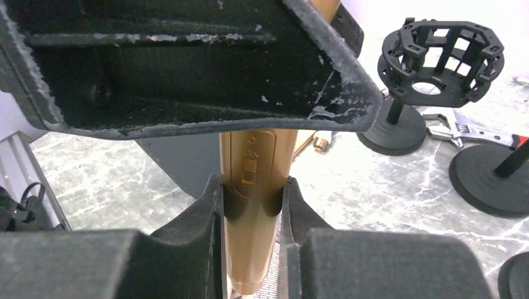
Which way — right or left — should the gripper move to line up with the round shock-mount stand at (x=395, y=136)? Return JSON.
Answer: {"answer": "right"}
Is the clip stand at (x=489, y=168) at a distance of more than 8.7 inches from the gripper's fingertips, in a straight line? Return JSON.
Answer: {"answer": true}
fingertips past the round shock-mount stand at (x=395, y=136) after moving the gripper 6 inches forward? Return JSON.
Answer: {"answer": false}
